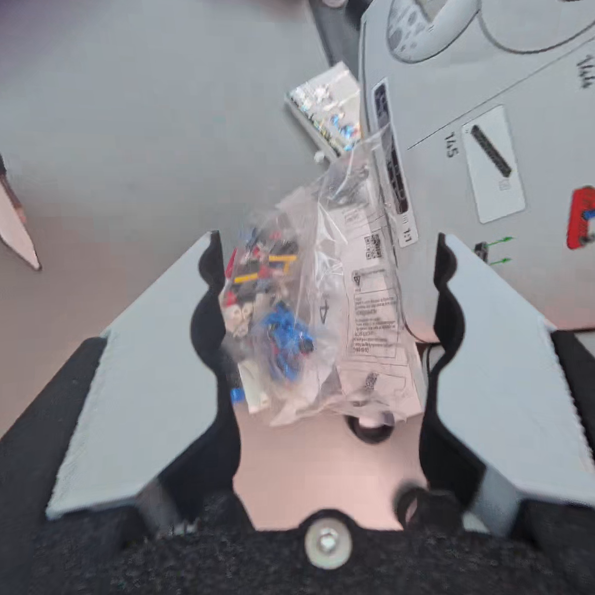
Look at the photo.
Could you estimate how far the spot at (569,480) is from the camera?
Roughly 6.1 centimetres.

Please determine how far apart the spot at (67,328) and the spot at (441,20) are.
Roughly 38.8 centimetres.

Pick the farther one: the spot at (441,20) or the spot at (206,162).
The spot at (206,162).

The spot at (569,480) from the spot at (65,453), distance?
Roughly 7.8 centimetres.

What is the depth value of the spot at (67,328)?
Roughly 40.4 centimetres.

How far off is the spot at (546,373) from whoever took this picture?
Roughly 7.8 centimetres.

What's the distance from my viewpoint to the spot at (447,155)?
Roughly 21.8 centimetres.

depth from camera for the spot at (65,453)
Roughly 7.1 centimetres.

